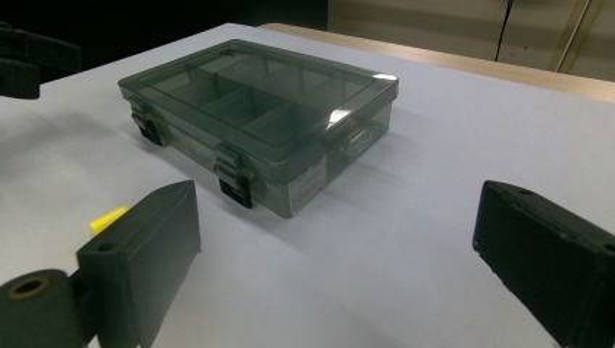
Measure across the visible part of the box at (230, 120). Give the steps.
Physical size: about 20.4 cm
Edge pixels: (123, 95), (362, 152)
Apparent size = sqrt((362 - 123)^2 + (152 - 95)^2) = 246 px
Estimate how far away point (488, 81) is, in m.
0.318
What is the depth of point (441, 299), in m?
0.149
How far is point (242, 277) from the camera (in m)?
0.167
